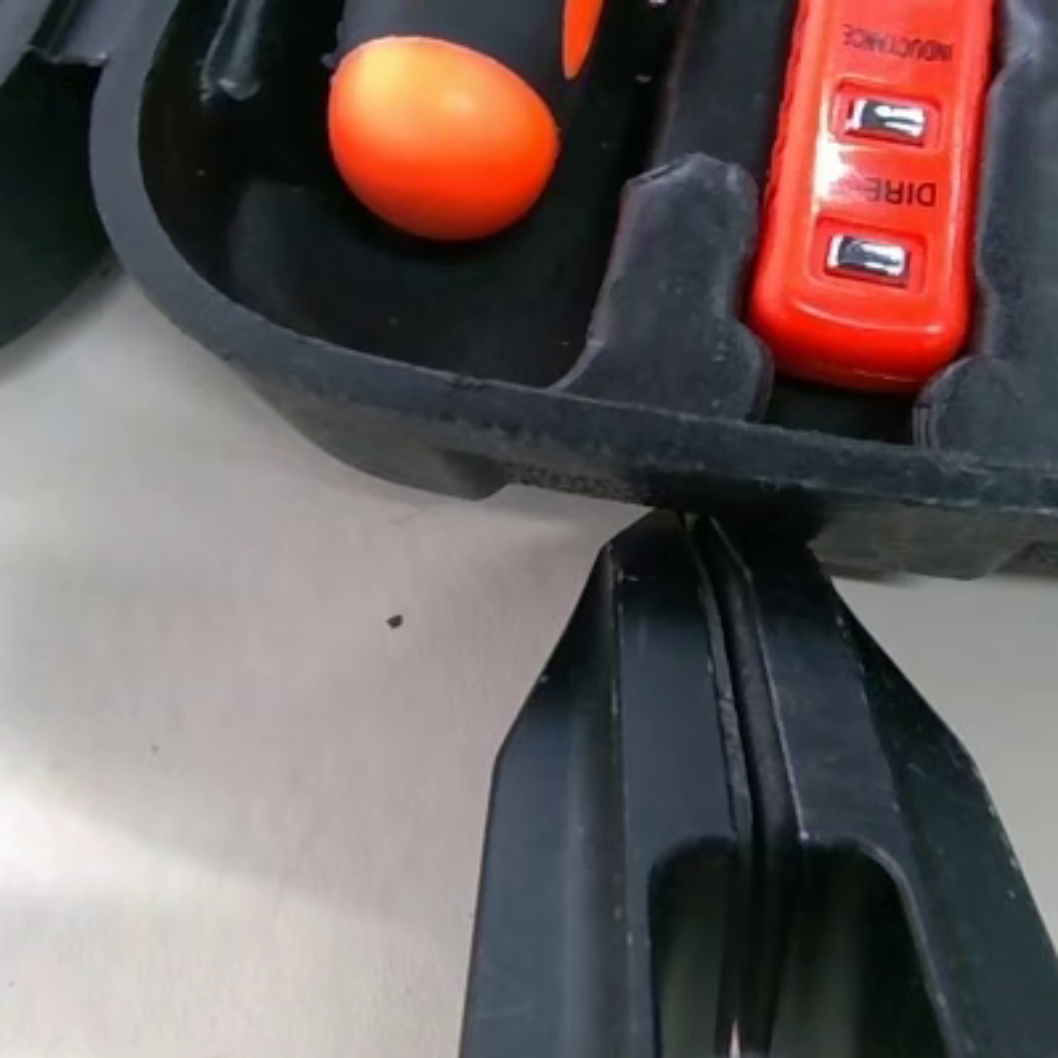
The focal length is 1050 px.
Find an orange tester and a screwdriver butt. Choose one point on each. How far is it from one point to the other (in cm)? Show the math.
Orange tester: at (886, 104), depth ≈ 9.2 cm
Screwdriver butt: at (446, 133), depth ≈ 9.3 cm
Gap in the image plane ≈ 3.9 cm
Depth gap = 9.3 - 9.2 = 0.1 cm
Total distance = sqrt(gap in the image plane^2 + depth gap^2) = sqrt(3.9^2 + 0.1^2) = 3.9 cm
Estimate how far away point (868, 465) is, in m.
0.072
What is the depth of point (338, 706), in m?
0.101
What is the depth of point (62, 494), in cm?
11.0
